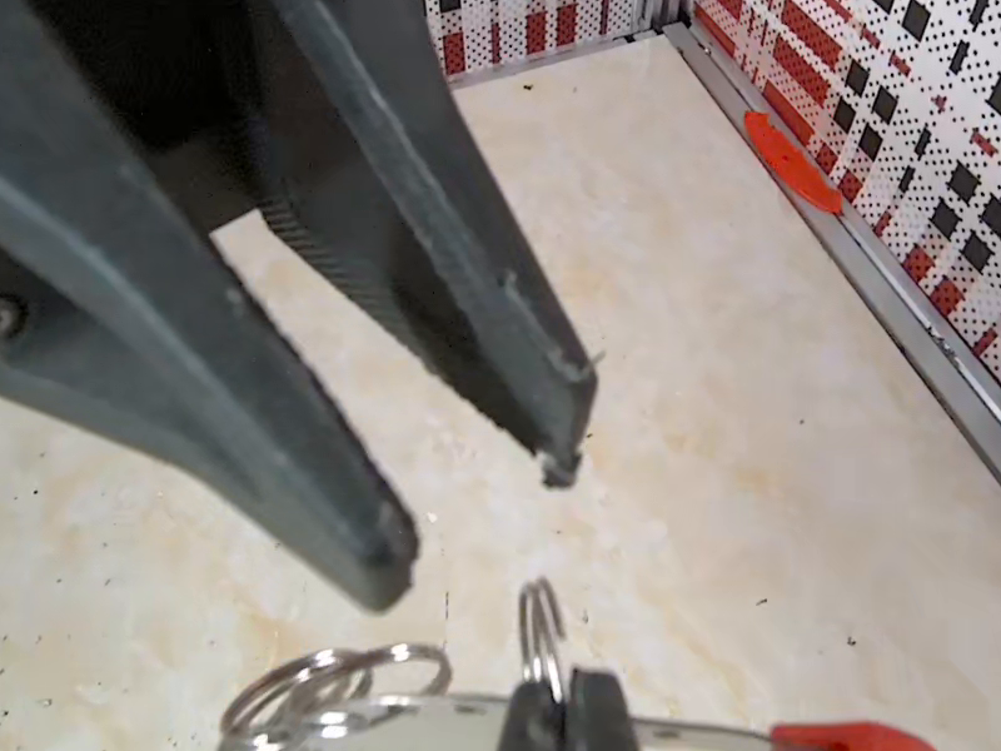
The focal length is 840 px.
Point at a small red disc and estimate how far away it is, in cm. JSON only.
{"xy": [790, 160], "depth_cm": 67.0}
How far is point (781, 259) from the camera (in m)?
0.593
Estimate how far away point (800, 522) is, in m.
0.479
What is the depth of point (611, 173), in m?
0.639
